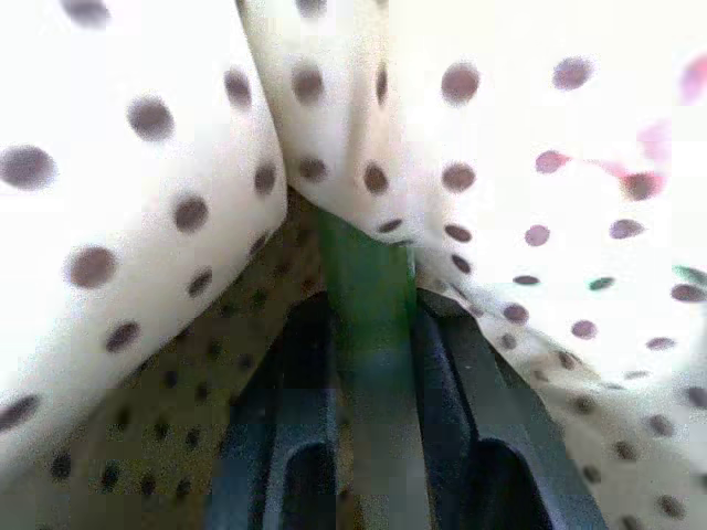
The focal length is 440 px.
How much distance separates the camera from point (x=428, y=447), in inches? Roughly 2.9 in.
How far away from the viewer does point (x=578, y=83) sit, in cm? Depth: 5.7 cm.
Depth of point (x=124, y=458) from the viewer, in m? Around 0.093 m.
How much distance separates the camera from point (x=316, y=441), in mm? It's 60 mm away.
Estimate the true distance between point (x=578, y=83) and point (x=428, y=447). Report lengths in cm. Close to 6.0 cm.
